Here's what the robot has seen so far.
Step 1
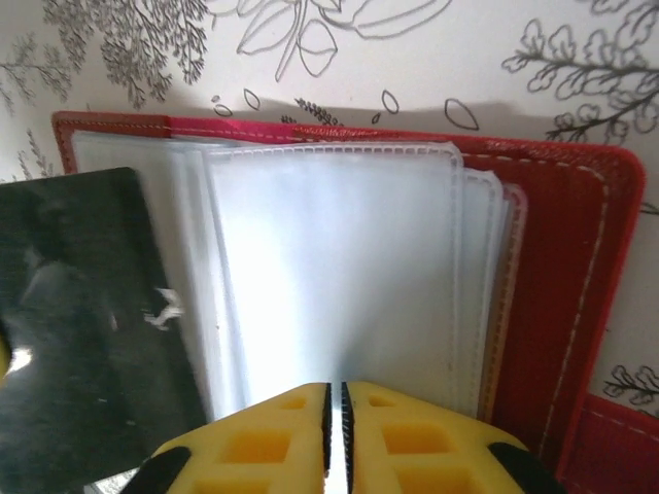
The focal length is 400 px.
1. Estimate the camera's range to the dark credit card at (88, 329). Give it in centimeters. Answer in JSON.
{"estimate_cm": 9.9}
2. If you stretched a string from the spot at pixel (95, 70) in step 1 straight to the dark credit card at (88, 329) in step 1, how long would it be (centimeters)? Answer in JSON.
{"estimate_cm": 8.0}
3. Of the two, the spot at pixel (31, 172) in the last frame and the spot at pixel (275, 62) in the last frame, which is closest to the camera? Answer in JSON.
{"estimate": "spot at pixel (275, 62) in the last frame"}
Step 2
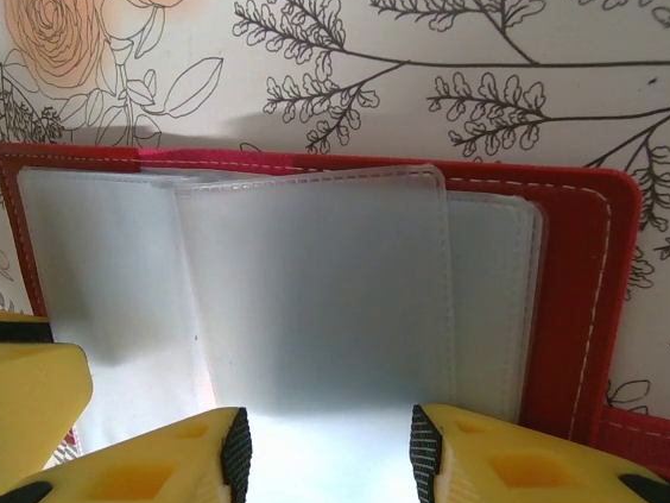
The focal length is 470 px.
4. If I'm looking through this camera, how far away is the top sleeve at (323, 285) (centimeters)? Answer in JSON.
{"estimate_cm": 9.0}
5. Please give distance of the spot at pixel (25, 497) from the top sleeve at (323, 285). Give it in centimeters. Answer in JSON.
{"estimate_cm": 5.5}
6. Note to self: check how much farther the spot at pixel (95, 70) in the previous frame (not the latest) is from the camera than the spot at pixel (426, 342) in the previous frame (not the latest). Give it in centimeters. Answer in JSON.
{"estimate_cm": 4.5}
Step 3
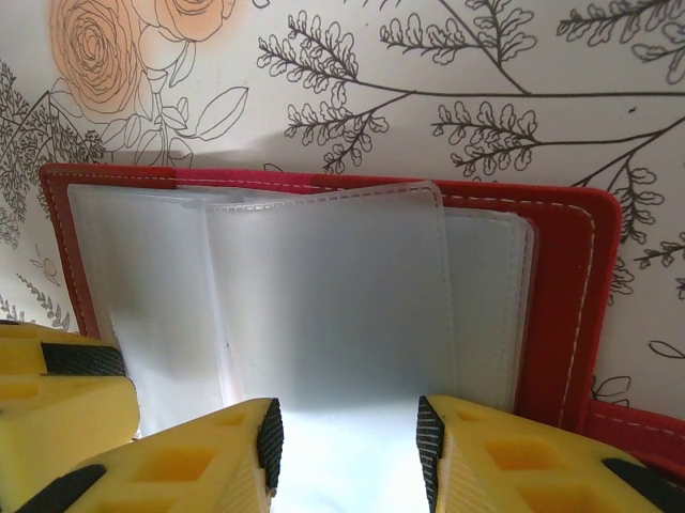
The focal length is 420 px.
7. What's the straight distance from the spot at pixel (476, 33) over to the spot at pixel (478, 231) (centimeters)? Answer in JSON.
{"estimate_cm": 3.5}
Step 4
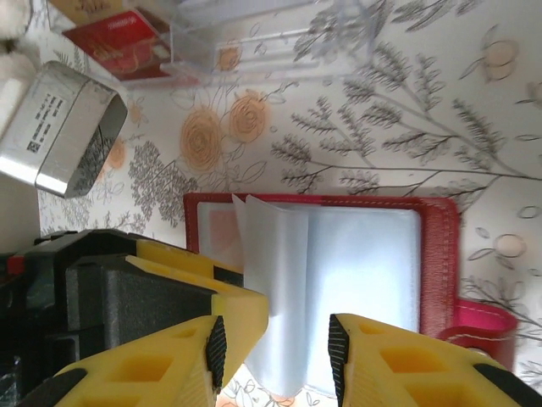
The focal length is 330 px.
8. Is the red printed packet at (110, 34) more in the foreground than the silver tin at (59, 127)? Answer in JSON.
{"estimate": false}
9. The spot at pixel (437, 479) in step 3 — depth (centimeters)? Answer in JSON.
{"estimate_cm": 7.9}
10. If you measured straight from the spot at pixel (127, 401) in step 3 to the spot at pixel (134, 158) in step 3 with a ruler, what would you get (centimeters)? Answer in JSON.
{"estimate_cm": 6.9}
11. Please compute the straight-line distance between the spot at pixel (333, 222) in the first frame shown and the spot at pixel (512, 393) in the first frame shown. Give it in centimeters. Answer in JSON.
{"estimate_cm": 4.6}
